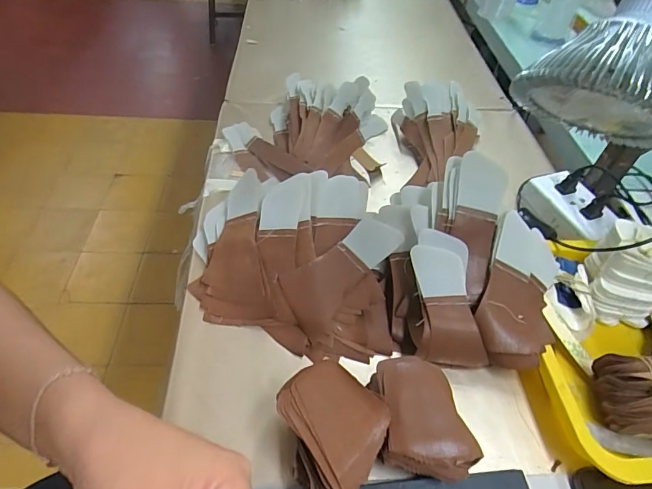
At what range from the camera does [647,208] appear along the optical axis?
0.567 meters

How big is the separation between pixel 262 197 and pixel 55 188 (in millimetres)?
1429

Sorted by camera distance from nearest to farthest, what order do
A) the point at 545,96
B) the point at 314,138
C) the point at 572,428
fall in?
1. the point at 545,96
2. the point at 572,428
3. the point at 314,138

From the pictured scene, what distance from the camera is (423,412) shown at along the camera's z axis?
34.6cm

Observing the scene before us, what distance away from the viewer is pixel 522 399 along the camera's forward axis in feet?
1.361

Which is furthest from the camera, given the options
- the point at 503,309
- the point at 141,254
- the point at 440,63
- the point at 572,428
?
the point at 141,254

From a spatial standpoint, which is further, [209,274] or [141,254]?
[141,254]

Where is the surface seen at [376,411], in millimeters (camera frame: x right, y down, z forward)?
(39, 130, 329)

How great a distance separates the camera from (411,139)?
2.177 ft

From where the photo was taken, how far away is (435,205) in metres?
0.454

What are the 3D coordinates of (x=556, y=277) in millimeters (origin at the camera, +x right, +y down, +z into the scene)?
(255, 37, 469)

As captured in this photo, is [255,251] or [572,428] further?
[255,251]

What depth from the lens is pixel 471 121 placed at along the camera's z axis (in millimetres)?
651

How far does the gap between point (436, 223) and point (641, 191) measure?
1.173ft

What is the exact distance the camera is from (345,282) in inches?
17.70

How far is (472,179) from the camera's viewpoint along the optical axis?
16.91 inches

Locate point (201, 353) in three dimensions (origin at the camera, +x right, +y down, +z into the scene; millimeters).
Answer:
(-126, 111, 428)

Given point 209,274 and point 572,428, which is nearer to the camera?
point 572,428

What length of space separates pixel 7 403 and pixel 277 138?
0.509 m

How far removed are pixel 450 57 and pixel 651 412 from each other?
883mm

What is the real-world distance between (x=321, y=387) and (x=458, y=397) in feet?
0.508

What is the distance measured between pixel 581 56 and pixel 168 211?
1.530 m

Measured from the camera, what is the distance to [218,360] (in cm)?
42.3
